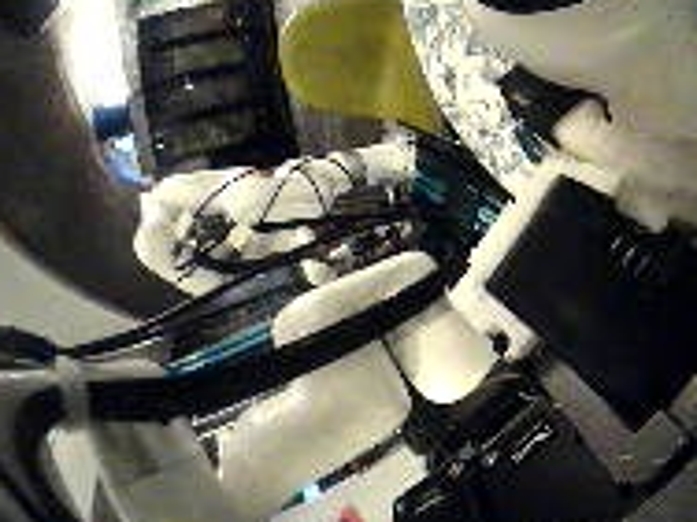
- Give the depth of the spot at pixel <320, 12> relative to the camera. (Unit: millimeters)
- 749 millimeters
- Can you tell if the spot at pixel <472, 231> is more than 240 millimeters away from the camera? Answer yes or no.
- yes
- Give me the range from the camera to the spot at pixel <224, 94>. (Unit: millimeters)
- 3113 millimeters
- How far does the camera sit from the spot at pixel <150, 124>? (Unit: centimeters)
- 286.2 centimeters
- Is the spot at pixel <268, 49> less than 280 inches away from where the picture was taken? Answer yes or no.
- yes
